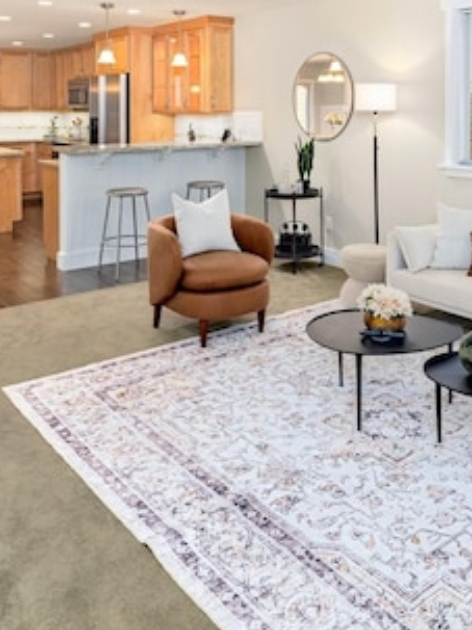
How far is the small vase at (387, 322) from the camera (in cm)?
331.9
